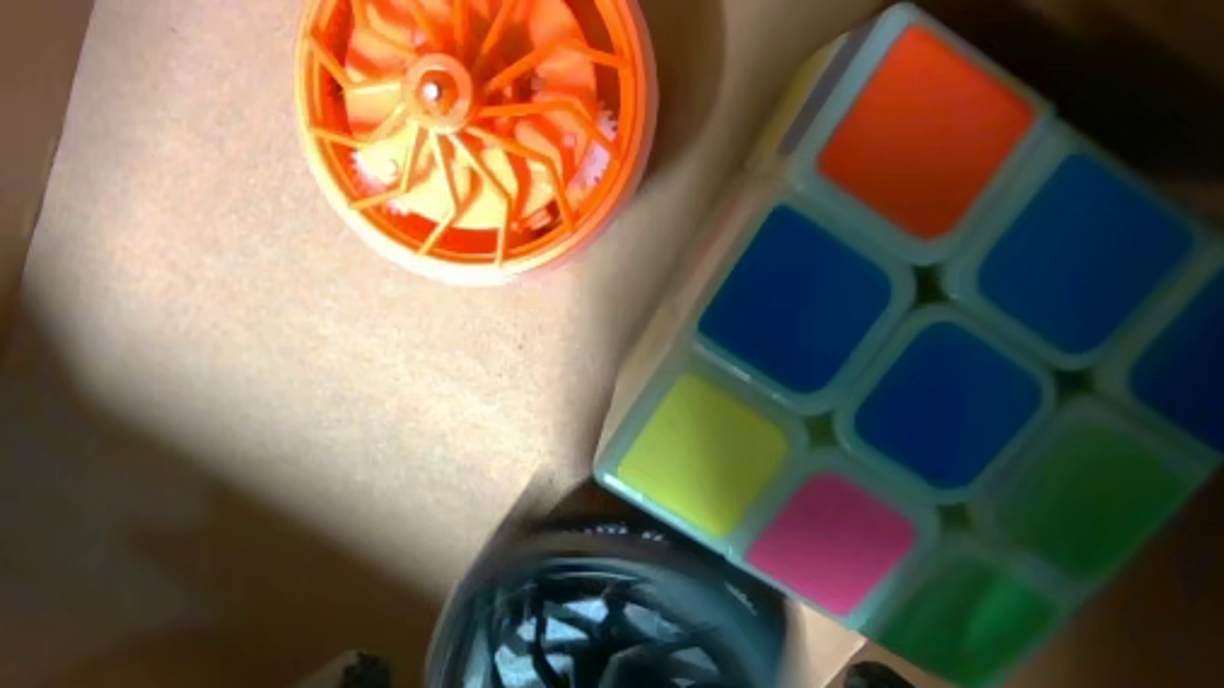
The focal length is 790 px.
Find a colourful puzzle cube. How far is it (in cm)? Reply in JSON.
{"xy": [964, 358], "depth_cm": 8.8}
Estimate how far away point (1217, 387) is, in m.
0.09
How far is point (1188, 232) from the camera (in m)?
0.08
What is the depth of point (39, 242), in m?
0.15
